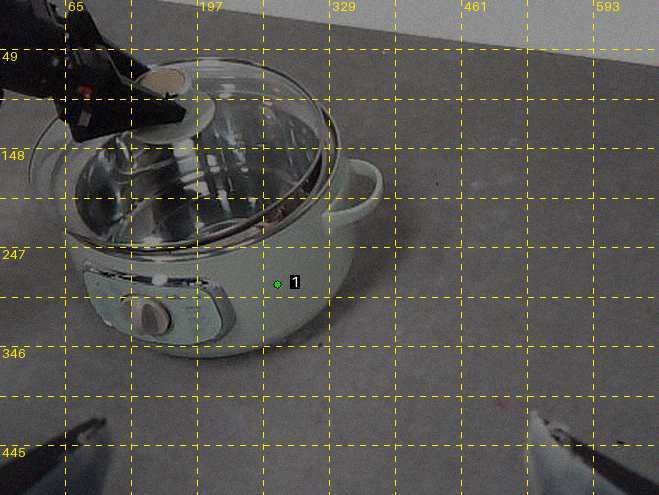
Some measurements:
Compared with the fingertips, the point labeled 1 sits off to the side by 4.1 cm to the left.
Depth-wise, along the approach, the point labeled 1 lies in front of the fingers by 37.1 cm.
